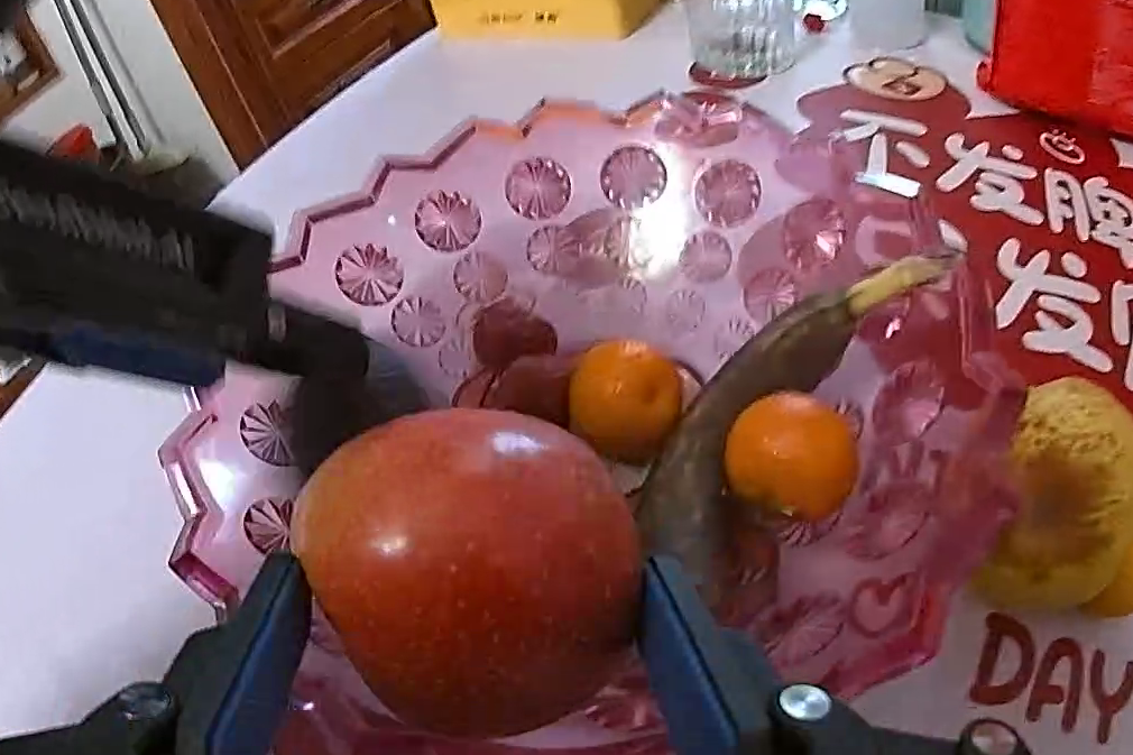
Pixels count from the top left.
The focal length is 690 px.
To grasp the red apple located at (x=471, y=559), what opening width is needed? (in centimeters) Answer: 5.2
The red apple located at (x=471, y=559) and the yellow fruit located at (x=1051, y=528): which one is nearer to the camera? Answer: red apple
As seen in the photo, which lies farther from the camera: the orange located at (x=790, y=448) or the pink fruit plate? Answer: pink fruit plate
